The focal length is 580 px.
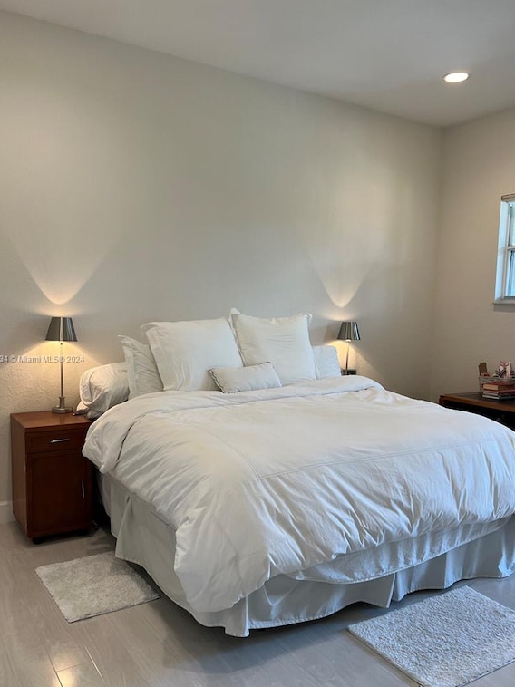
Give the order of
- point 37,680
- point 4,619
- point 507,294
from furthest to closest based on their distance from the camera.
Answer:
point 507,294 > point 4,619 > point 37,680

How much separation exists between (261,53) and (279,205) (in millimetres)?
1000

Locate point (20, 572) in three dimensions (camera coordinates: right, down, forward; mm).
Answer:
(-1097, 1059, 2662)

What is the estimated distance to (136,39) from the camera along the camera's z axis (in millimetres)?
3462

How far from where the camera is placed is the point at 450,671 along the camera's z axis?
1.99 metres

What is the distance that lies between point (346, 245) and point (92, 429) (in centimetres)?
253

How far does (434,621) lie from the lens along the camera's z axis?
2.31 metres

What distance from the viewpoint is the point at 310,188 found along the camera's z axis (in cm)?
434

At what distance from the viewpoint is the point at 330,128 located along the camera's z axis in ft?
14.4

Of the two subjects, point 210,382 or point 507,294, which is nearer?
point 210,382

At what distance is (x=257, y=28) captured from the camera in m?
3.26

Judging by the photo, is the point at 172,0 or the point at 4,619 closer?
the point at 4,619

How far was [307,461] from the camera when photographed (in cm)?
219

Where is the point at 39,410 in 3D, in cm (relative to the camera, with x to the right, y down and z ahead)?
(-127, 39, 336)

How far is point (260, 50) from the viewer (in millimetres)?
3542

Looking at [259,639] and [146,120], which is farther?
[146,120]

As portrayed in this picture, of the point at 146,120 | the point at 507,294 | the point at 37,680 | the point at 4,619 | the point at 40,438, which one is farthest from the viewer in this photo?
the point at 507,294

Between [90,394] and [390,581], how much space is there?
6.01 ft

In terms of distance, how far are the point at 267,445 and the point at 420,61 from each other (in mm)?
2702

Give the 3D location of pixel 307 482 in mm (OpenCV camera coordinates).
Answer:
(184, 510, 2118)

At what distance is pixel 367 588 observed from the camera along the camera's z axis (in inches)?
93.6

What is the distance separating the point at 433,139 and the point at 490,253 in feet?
3.71

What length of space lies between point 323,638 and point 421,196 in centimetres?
380
